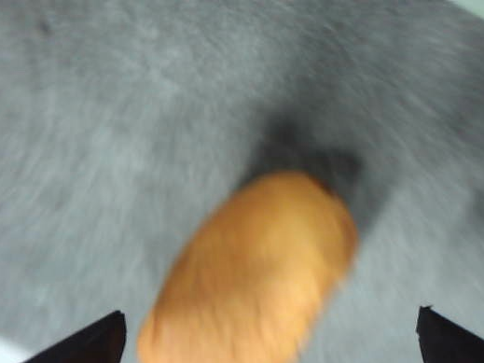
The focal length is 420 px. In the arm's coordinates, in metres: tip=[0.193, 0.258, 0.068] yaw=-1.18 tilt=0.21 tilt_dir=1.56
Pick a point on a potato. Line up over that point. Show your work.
Potato: at (250, 290)
Spot straight below the gripper: (275, 322)
Error right in the image ≈ -0.007 m
Error up in the image ≈ 0.009 m
Image right, in the arm's axes = (cos(yaw), sin(yaw)) = (cos(-1.18), sin(-1.18)) = (0.381, -0.925)
Image up, in the arm's axes = (-sin(yaw), cos(yaw)) = (0.925, 0.381)
Move = error right × image right + error up × image up = -0.007 × (0.381, -0.925) + 0.009 × (0.925, 0.381) = (0.006, 0.010) m
Goal = tip + move = (0.193, 0.258) + (0.006, 0.010) = (0.199, 0.268) m
Distance to move = √(0.006² + 0.010²) = 0.012 m
Already lined up (within 0.02 m)? 0.012 < 0.02, so yes
